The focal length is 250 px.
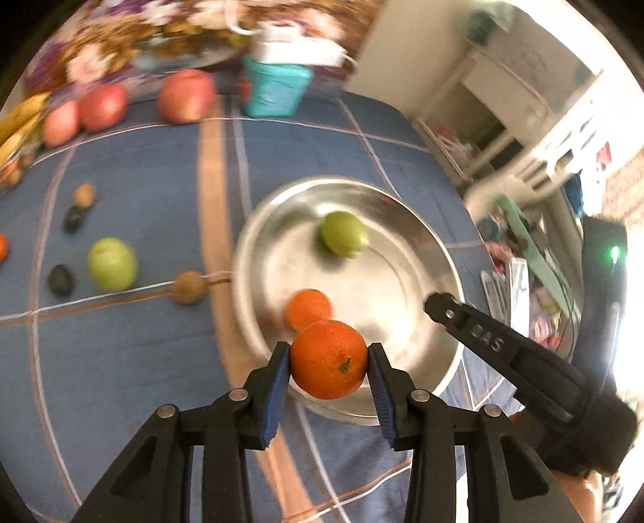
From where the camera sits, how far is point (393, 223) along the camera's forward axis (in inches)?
10.78

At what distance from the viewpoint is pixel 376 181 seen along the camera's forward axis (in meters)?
0.313

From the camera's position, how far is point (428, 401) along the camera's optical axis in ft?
0.231

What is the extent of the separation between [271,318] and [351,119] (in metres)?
0.369

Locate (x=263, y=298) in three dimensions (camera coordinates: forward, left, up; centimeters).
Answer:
(19.0, 4.9, -1.3)

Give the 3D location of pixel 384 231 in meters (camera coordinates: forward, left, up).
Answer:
(0.276, -0.068, 0.058)

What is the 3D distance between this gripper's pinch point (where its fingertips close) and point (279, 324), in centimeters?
7.4

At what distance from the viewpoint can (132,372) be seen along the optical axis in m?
0.135

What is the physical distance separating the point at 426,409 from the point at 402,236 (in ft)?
0.778

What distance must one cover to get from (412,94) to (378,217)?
17.40 inches

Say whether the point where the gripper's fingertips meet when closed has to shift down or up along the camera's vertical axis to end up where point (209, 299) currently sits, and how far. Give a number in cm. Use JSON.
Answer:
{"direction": "up", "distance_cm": 2.1}

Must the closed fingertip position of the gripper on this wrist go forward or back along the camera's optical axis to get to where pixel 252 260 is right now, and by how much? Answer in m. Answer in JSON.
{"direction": "forward", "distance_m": 0.051}

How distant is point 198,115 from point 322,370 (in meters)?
0.314

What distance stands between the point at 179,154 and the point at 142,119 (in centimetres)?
11.9

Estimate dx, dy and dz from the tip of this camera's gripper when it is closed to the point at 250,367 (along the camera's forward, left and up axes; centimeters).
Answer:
(4.4, 5.7, -3.1)

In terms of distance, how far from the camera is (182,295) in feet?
0.524

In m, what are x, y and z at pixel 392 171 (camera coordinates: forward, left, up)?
(0.338, -0.101, 0.167)

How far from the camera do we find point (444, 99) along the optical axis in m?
0.431

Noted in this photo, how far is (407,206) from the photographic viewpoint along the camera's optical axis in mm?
267

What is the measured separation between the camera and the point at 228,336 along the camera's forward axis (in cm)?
17.7

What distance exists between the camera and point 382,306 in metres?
0.243

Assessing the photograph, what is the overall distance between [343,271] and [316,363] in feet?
0.481

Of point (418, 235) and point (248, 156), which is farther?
point (418, 235)

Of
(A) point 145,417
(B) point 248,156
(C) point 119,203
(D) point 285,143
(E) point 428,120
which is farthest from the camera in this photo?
(E) point 428,120

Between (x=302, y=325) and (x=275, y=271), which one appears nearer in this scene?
(x=302, y=325)

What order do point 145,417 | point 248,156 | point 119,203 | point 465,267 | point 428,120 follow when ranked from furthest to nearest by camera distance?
1. point 428,120
2. point 465,267
3. point 248,156
4. point 119,203
5. point 145,417
